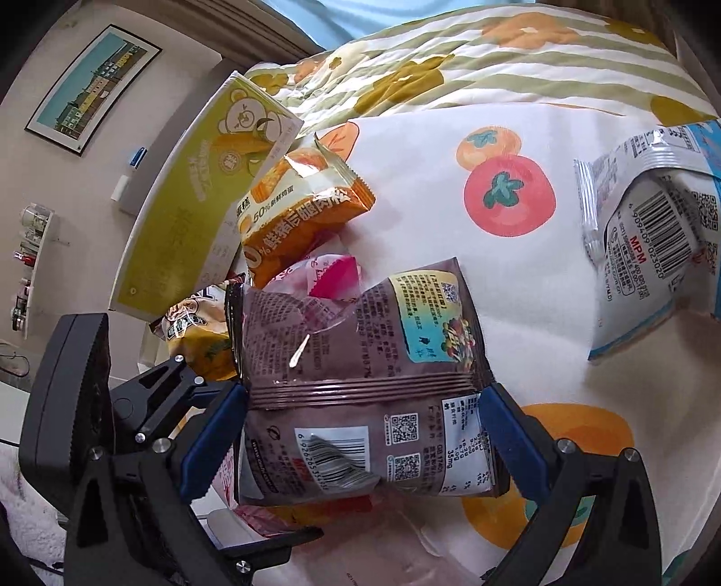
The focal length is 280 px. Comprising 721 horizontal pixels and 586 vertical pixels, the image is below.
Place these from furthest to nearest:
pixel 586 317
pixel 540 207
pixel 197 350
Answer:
pixel 197 350
pixel 540 207
pixel 586 317

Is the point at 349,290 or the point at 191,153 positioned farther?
the point at 191,153

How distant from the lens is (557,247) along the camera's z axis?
0.10 meters

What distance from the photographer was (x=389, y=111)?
46.7cm

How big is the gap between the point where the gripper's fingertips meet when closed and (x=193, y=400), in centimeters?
10.4

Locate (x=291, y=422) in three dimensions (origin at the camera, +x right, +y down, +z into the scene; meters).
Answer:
(-0.025, 0.041, 0.091)

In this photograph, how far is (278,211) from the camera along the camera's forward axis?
15.8cm

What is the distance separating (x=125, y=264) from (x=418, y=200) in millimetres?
247

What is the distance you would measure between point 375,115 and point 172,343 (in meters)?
0.57

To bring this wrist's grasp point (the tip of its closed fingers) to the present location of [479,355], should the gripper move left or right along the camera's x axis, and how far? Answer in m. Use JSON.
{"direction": "right", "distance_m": 0.050}

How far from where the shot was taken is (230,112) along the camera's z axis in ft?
0.67

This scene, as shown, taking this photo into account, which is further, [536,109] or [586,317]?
[536,109]

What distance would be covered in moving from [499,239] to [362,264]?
0.271 feet

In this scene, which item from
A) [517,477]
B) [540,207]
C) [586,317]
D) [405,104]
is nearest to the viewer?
[517,477]

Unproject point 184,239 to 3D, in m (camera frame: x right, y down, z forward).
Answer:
(-0.167, -0.066, 0.218)

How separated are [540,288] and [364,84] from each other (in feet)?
2.53

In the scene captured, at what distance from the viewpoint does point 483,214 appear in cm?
13.1

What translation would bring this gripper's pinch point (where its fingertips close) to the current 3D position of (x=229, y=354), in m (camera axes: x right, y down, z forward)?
(-0.095, -0.003, 0.052)

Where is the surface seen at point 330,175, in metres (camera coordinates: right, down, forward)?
(-0.018, -0.083, 0.157)

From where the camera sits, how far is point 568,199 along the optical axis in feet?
0.34

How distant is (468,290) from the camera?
125 mm

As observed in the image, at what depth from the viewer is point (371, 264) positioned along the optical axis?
164mm

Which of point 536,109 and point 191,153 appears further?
point 191,153

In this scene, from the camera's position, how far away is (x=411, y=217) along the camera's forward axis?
15.7cm

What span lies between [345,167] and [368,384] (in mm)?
136

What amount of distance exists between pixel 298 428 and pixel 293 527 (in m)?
0.07

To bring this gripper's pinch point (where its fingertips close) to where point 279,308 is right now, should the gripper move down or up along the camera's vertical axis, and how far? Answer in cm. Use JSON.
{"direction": "up", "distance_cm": 3.7}
